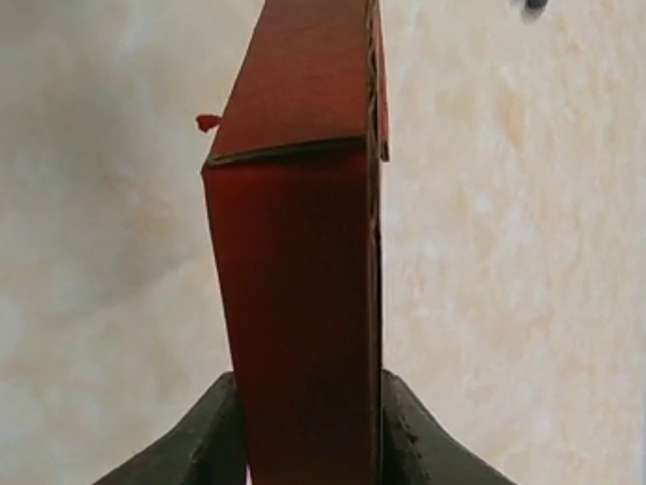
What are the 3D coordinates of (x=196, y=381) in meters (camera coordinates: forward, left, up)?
(0.305, 0.053, -0.059)

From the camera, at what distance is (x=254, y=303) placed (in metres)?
0.111

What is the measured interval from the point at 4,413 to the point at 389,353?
0.214 metres

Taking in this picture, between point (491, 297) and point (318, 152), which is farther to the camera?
point (491, 297)

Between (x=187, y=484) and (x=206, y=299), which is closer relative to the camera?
(x=187, y=484)

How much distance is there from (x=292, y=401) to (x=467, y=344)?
36.0 cm

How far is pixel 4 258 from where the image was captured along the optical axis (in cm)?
24.1

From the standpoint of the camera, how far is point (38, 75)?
245 mm

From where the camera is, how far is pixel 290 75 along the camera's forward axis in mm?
124

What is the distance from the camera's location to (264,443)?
0.124 m

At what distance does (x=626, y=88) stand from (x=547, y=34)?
14.9cm

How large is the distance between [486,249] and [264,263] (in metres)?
0.378

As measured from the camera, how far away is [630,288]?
666 mm

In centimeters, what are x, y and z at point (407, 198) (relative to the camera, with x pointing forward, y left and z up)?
(40.1, -4.6, 2.3)

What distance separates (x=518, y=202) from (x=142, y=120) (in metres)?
0.294

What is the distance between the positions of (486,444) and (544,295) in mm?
119

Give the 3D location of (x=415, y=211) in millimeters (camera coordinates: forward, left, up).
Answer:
(407, -51, 17)

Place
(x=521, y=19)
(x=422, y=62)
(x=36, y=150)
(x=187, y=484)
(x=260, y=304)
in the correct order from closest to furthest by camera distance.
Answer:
(x=187, y=484)
(x=260, y=304)
(x=36, y=150)
(x=422, y=62)
(x=521, y=19)

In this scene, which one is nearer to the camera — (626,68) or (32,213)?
(32,213)

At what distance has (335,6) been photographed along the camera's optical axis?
154 mm

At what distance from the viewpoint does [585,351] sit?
606mm

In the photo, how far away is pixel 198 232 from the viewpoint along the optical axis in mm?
299

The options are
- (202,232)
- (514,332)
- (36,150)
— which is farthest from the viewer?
(514,332)
